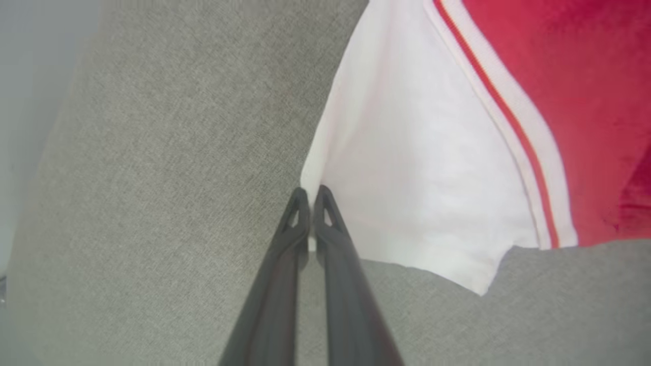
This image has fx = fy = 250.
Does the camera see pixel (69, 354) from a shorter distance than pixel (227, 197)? Nope.
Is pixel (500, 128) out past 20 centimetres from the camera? Nope.
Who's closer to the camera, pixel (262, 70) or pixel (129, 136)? pixel (262, 70)
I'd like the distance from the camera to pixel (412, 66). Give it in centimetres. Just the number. 11.8
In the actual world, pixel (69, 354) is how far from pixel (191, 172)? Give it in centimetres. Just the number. 24.3
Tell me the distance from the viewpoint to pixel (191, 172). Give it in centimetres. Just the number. 14.8
